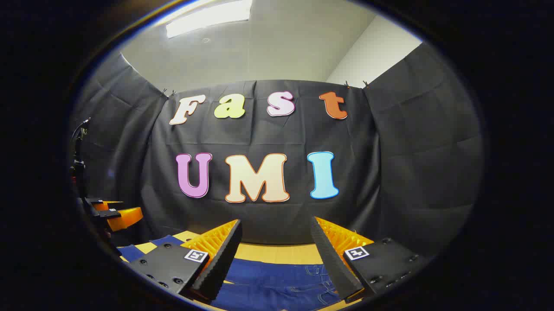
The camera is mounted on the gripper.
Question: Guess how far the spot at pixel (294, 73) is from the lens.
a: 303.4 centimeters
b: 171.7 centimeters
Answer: b

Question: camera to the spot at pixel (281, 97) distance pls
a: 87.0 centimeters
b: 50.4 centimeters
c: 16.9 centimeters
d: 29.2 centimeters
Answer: a

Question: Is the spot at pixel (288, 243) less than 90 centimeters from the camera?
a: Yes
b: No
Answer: a

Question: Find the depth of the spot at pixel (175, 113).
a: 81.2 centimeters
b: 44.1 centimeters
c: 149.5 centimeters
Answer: a

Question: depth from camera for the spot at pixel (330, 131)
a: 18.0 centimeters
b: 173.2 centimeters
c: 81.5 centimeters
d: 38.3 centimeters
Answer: c

